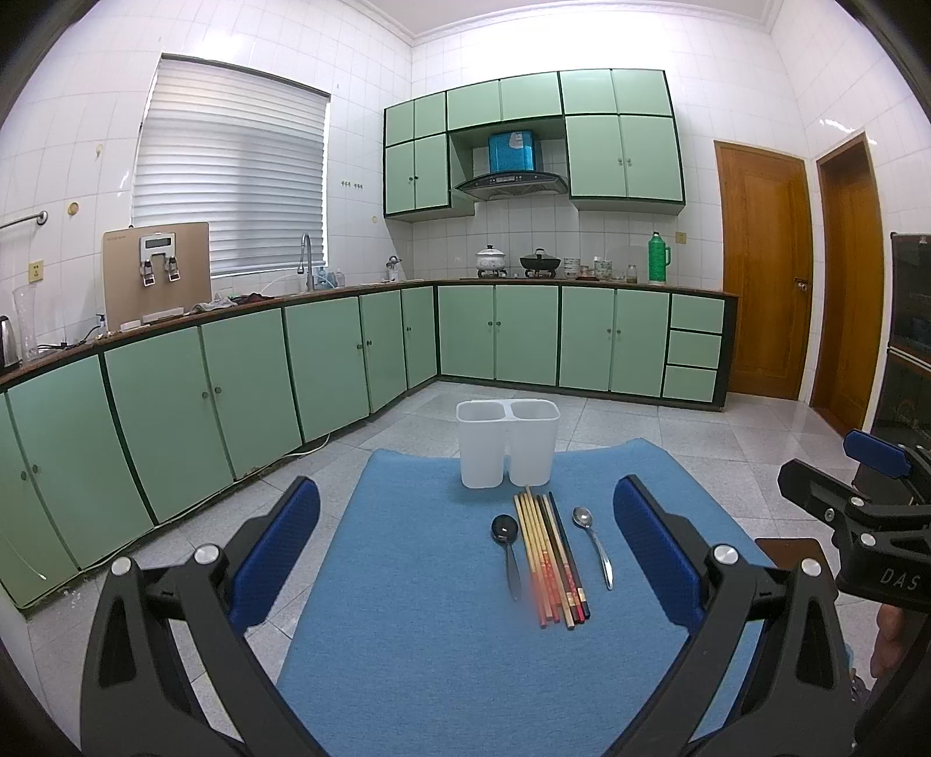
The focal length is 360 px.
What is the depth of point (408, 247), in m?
3.111
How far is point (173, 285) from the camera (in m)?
1.077
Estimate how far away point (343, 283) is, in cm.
239.9
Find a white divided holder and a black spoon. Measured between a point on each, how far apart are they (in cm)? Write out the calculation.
White divided holder: at (525, 427), depth ≈ 49.7 cm
Black spoon: at (505, 529), depth ≈ 41.9 cm
Gap across the image ≈ 12.5 cm
Depth gap = 49.7 - 41.9 = 7.8 cm
Total distance = √(gap across the image² + depth gap²) = √(12.5² + 7.8²) = 14.7 cm
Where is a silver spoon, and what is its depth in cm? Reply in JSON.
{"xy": [583, 519], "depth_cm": 43.1}
